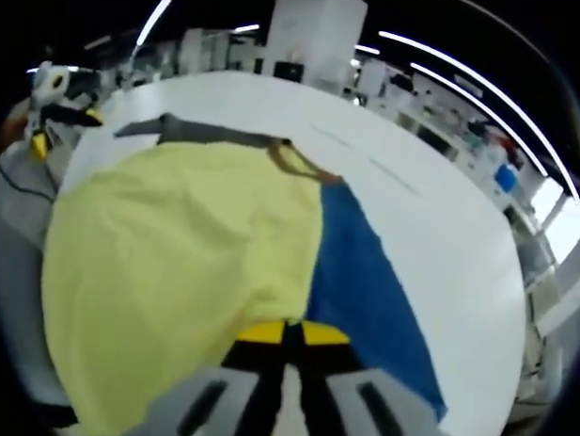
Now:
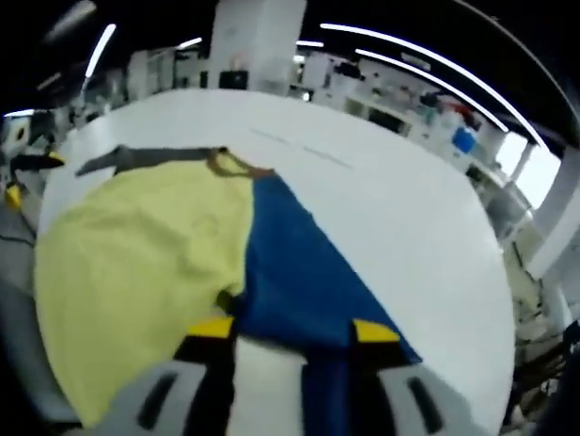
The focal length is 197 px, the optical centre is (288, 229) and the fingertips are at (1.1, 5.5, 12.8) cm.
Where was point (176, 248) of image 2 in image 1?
[224, 240]
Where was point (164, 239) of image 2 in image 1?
[211, 230]
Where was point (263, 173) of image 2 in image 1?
[332, 179]
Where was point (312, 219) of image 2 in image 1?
[380, 244]
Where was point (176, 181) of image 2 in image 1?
[230, 166]
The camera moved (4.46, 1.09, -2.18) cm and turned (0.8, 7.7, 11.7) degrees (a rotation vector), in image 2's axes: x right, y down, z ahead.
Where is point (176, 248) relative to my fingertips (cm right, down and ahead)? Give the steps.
Same point in image 1: (224, 240)
Lens distortion: too large to triangulate
Depth ≈ 18.4 cm
Right of the camera ≈ -11.9 cm
Down from the camera ≈ 1.9 cm
Offset = (right, down, depth) - fingertips = (-11.9, 1.9, 18.4) - (1.1, 5.5, 12.8) = (-13.0, -3.6, 5.6) cm
Between the fingers? no
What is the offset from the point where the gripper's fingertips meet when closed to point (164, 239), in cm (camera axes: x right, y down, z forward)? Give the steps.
Same point in image 1: (211, 230)
Lens distortion: too large to triangulate
Depth ≈ 18.9 cm
Right of the camera ≈ -13.8 cm
Down from the camera ≈ 1.1 cm
Offset = (right, down, depth) - fingertips = (-13.8, 1.1, 18.9) - (1.1, 5.5, 12.8) = (-14.9, -4.4, 6.1) cm
Between the fingers? no
